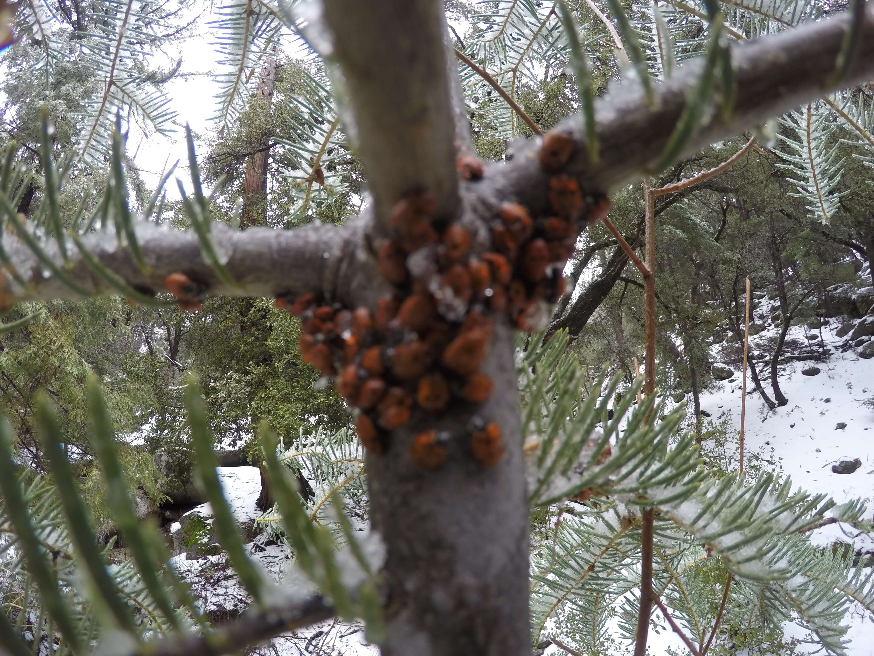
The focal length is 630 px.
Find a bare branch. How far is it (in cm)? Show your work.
Position in the image: (499, 91)
Edges: (455, 50), (542, 133)
Size in the image = √((542 - 455)² + (133 - 50)²) = 120 px
Actual size ≈ 5.1 cm
Distance = focal length × actual size / size in the image = 630 × 5.1 / 120 = 26.8 cm
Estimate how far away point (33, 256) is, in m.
0.16
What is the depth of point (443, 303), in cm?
13.5
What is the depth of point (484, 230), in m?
0.14
